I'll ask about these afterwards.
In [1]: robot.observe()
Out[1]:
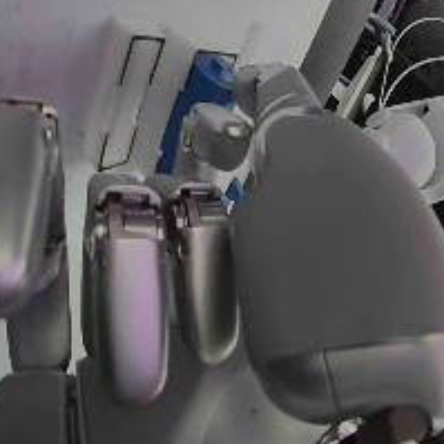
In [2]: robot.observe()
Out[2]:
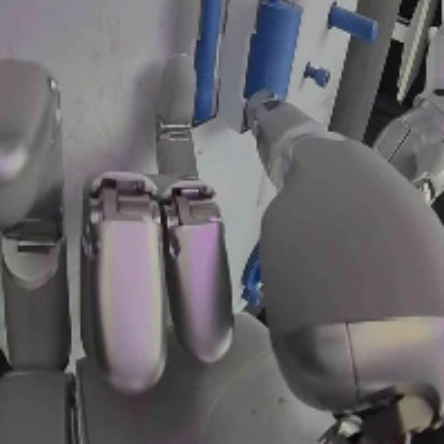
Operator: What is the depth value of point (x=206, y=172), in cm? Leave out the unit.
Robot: 19.1
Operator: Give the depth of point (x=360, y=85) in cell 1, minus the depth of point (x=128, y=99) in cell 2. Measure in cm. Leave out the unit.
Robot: 121.9
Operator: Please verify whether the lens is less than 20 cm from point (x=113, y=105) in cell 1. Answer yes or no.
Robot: yes
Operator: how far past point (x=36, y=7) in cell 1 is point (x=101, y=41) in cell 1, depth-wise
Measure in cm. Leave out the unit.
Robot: 3.0
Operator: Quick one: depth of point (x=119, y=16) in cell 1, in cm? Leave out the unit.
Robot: 10.4
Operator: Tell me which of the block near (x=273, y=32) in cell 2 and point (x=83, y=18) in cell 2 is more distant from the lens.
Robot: block near (x=273, y=32) in cell 2
